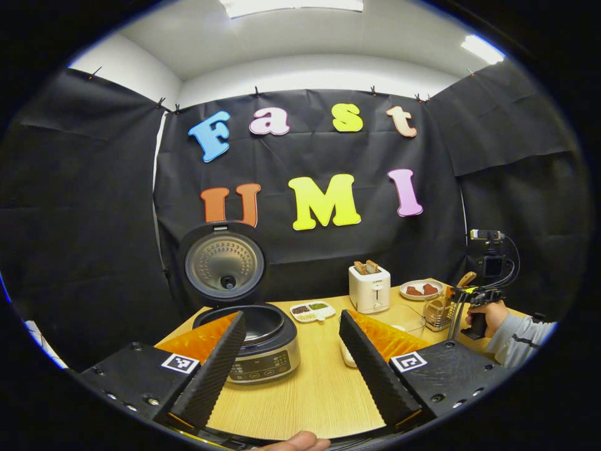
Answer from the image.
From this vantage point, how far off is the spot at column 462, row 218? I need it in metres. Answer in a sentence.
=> The spot at column 462, row 218 has a depth from the camera of 0.834 m.
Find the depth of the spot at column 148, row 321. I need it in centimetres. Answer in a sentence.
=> Relative to the camera, the spot at column 148, row 321 sits at a depth of 66.8 cm.
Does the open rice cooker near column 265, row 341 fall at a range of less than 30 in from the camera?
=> Yes.
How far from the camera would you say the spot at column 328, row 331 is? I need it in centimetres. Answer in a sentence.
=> The depth of the spot at column 328, row 331 is 49.5 cm.
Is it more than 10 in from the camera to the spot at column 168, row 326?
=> Yes.
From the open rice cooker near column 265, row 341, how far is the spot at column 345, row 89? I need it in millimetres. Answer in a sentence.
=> Going straight from the open rice cooker near column 265, row 341 to the spot at column 345, row 89 covers 1412 mm.
